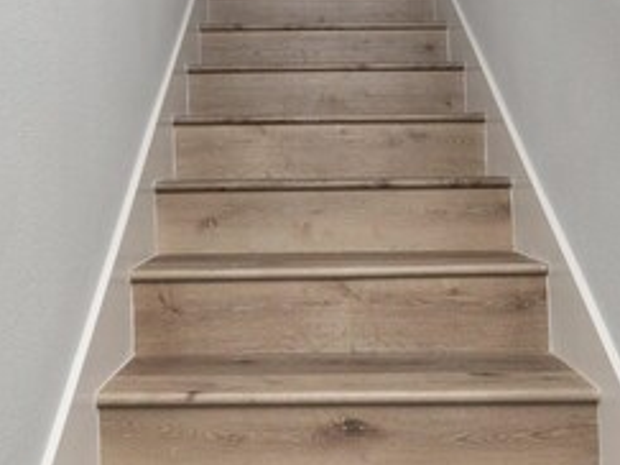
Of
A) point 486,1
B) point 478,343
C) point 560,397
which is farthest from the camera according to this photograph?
point 486,1

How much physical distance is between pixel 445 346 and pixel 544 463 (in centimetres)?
32

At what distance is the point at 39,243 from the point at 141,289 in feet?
1.60

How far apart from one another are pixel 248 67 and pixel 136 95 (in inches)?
26.0

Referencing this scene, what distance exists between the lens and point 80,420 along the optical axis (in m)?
1.42

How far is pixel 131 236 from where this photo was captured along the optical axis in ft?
5.89

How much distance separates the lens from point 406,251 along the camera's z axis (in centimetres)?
196

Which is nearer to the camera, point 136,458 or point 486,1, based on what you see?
point 136,458

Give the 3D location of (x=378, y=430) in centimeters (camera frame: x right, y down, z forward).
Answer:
(12, 32, 149)

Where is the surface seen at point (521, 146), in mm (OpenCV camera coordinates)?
(464, -189, 1893)

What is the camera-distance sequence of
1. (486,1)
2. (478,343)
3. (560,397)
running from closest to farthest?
(560,397), (478,343), (486,1)

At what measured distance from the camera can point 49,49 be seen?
1.30m

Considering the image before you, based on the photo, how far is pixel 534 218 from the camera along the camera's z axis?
180 centimetres

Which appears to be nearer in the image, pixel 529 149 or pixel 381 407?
pixel 381 407

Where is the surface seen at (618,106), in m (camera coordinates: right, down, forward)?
(0.47, -0.19, 1.32)

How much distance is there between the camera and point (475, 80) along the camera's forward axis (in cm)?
230

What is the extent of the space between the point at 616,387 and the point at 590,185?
33 cm

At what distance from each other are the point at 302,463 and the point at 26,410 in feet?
1.56

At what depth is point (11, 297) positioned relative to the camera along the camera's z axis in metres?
1.17

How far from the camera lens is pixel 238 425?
1.50m

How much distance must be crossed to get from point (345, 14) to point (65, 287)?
5.96 feet

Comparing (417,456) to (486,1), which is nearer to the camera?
(417,456)

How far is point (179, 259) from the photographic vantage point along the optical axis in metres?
1.94
